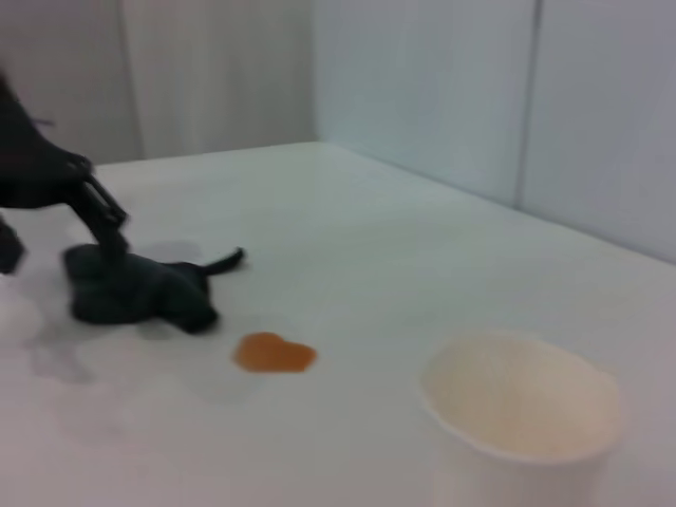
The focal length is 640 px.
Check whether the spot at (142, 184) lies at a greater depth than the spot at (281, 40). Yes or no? no
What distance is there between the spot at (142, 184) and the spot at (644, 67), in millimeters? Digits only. 526
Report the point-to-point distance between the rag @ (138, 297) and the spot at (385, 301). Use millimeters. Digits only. 175
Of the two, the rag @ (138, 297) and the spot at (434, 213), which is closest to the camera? rag @ (138, 297)
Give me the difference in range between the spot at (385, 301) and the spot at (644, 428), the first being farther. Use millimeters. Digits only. 131
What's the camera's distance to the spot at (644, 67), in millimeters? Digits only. 529
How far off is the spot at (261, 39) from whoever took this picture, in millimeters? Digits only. 1313
